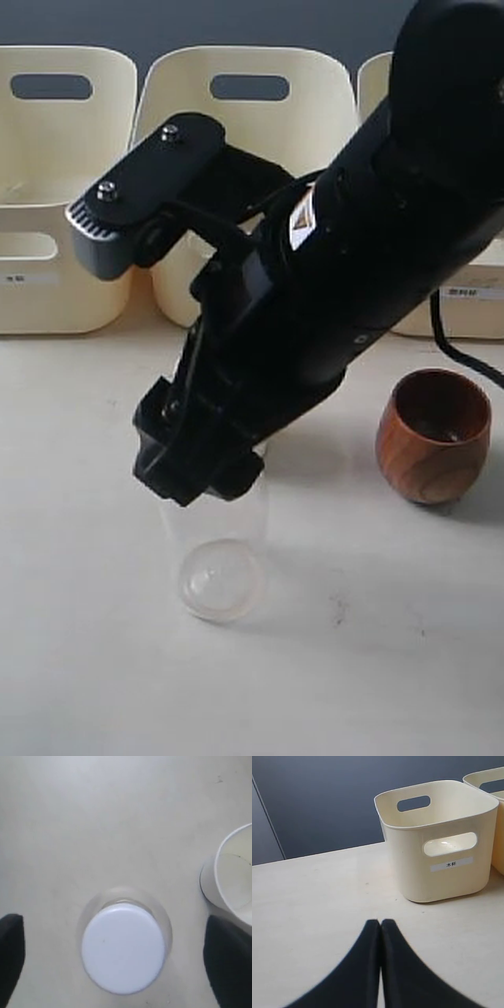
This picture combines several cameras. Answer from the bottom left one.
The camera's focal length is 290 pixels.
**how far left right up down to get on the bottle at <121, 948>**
Just 0.2 cm right and 1.4 cm down.

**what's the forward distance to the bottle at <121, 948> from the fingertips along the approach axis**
Roughly 0.9 cm.

